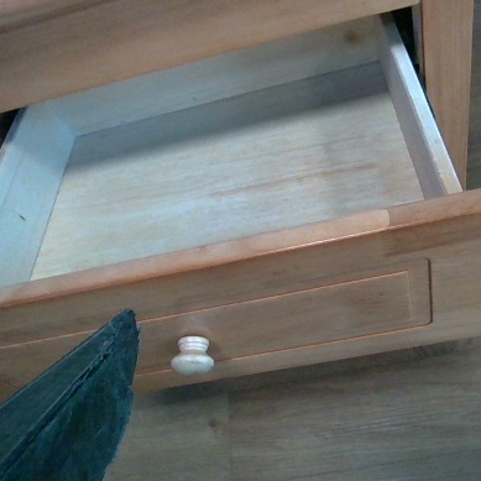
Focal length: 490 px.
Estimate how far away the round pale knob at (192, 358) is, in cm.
26.9
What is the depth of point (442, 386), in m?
0.587
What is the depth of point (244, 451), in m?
0.595
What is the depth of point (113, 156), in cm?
48.9
